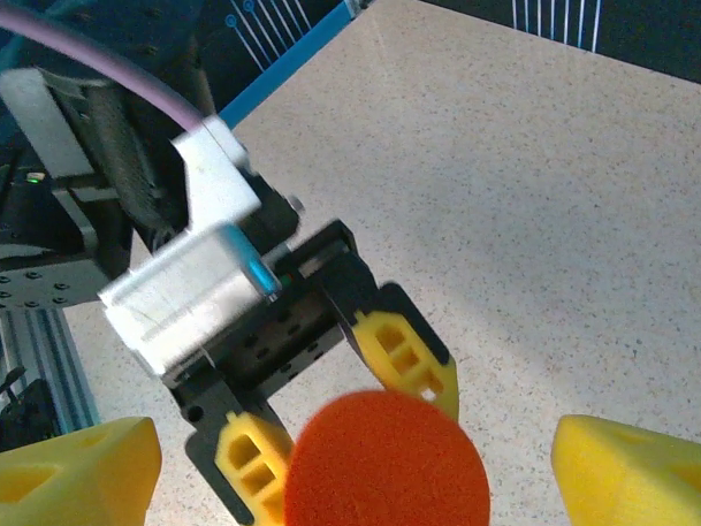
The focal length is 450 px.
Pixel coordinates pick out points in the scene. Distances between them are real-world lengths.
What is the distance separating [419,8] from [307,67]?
0.617ft

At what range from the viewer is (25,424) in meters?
0.535

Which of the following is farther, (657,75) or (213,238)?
(657,75)

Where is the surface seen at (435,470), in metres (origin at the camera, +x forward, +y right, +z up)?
(0.105, 0.020, -0.049)

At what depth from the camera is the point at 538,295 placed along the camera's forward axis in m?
0.402

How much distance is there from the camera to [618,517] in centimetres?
7.2

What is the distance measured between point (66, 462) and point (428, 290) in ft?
1.293

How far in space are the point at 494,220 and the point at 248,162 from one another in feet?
1.205

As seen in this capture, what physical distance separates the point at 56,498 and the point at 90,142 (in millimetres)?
135

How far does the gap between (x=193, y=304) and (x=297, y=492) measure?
5.2cm

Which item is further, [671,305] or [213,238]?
[671,305]

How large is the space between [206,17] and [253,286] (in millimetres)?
690

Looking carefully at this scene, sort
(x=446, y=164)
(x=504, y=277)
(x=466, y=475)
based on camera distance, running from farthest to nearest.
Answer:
(x=446, y=164) → (x=504, y=277) → (x=466, y=475)

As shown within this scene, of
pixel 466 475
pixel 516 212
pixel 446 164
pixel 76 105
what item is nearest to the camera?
pixel 466 475

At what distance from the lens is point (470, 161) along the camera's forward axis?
502 mm

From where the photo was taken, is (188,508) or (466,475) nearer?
(466,475)

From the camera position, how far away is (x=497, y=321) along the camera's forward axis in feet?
1.326

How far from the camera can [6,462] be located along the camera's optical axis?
0.231 ft

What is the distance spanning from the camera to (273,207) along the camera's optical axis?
0.428 ft

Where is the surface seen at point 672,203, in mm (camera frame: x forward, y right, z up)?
(397, 285, 53)

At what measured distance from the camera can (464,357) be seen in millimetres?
399

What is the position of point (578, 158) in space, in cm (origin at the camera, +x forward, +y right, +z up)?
(45.4, 23.0, 10.5)

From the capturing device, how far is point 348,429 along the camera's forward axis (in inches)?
4.21
